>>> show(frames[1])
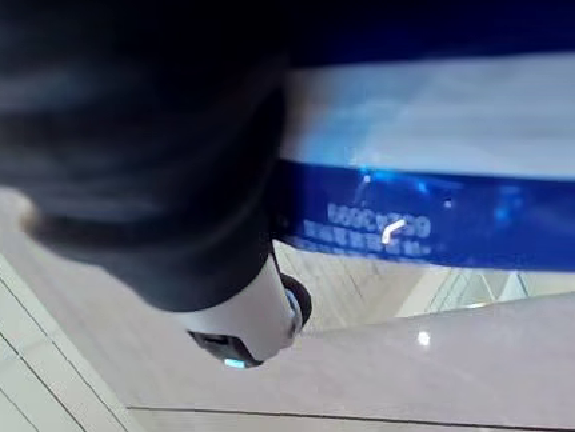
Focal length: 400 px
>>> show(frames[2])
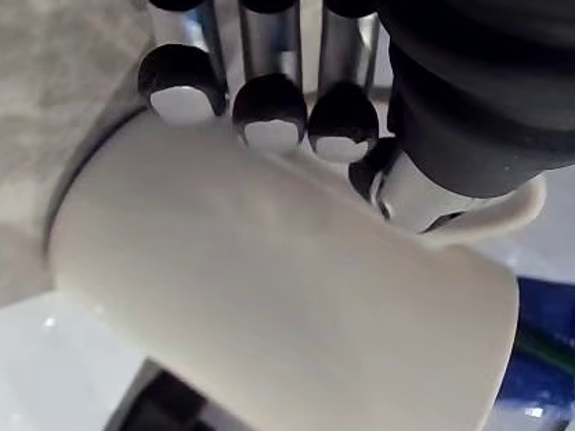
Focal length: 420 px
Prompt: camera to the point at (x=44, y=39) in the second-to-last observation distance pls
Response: About 4.9 inches from the camera.

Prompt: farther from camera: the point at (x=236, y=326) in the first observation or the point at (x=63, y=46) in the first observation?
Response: I'd go with the point at (x=236, y=326) in the first observation.

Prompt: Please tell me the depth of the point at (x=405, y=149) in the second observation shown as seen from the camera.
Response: Depth: 3.5 inches.

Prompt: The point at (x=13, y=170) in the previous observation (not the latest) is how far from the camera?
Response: It's roughly 6.1 inches from the lens.

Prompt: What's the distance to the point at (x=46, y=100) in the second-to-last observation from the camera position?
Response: The point at (x=46, y=100) in the second-to-last observation sits about 5.3 inches away.

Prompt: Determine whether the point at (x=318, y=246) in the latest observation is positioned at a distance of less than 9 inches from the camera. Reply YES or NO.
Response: YES.

